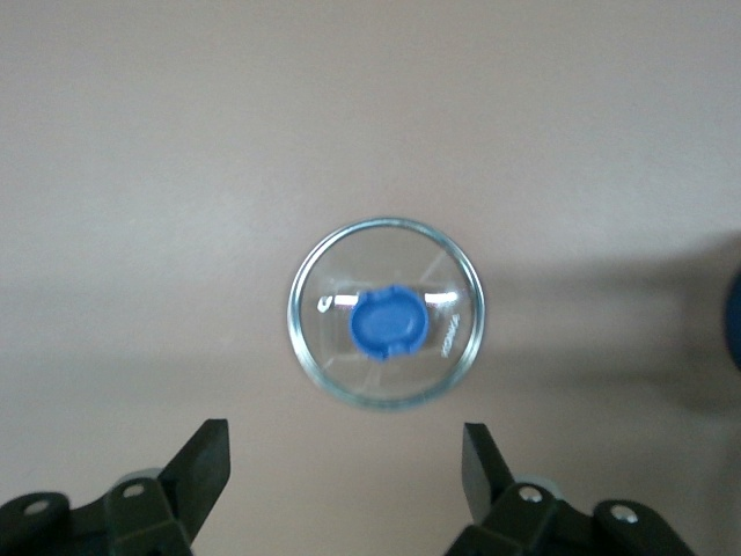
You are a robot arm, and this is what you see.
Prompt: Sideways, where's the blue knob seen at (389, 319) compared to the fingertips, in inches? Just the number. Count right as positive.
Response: +0.8

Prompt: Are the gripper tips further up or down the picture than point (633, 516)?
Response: up

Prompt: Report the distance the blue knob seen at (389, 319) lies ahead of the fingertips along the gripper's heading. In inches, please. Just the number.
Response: 6.7

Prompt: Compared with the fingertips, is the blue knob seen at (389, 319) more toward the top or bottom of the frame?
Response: top

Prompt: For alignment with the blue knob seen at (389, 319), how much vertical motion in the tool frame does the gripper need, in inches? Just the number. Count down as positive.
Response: -0.8

